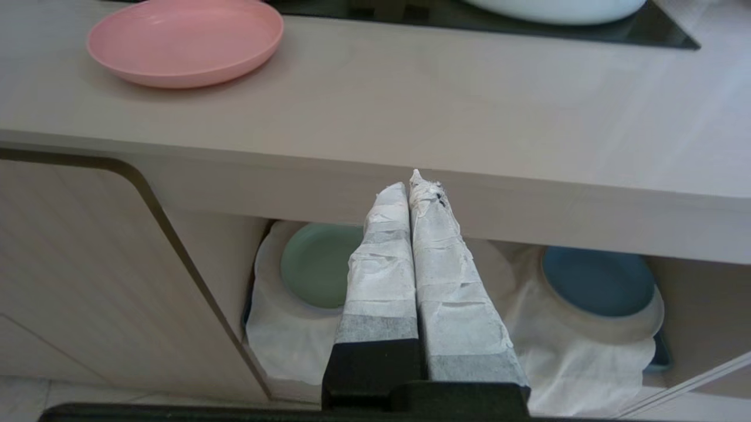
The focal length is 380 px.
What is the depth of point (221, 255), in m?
0.57
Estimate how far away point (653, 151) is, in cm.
34.2
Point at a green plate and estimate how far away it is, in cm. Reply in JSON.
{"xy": [313, 267], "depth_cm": 72.9}
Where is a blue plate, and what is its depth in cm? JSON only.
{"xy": [596, 281], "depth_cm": 73.7}
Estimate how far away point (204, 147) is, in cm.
31.0
